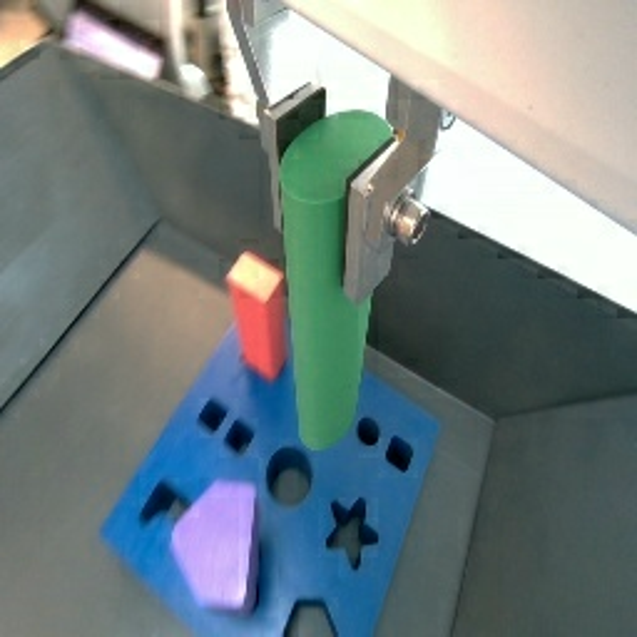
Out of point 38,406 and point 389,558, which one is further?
point 38,406

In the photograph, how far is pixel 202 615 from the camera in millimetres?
308

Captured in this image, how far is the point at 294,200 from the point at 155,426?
0.369m

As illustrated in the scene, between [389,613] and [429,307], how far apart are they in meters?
0.227

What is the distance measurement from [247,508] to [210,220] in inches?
13.32

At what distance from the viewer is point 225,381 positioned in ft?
1.310

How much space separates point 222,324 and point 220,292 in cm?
3.9

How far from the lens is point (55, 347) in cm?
46.9

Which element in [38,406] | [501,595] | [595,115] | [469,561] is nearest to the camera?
[595,115]

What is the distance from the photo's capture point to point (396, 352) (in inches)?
18.13

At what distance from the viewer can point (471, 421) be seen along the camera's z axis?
0.437 metres

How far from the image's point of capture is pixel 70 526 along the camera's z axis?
0.382m

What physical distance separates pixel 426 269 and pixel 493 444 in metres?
0.163

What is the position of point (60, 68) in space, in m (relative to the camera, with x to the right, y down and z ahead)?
(-0.316, -0.237, 0.485)

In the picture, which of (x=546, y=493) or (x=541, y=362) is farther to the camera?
(x=541, y=362)

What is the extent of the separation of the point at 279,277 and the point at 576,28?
277 mm

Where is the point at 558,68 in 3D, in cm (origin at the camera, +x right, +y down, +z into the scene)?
(4.0, -3.0, 6.2)

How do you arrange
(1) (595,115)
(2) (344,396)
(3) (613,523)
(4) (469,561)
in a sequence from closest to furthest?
1. (1) (595,115)
2. (2) (344,396)
3. (3) (613,523)
4. (4) (469,561)

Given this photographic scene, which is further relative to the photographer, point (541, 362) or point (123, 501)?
point (541, 362)

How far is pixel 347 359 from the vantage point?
17.8cm

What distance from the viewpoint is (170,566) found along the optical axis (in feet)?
1.059

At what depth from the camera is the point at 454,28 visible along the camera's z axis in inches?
2.80

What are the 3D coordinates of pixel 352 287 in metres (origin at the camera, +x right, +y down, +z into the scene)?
(0.014, -0.008, 0.133)
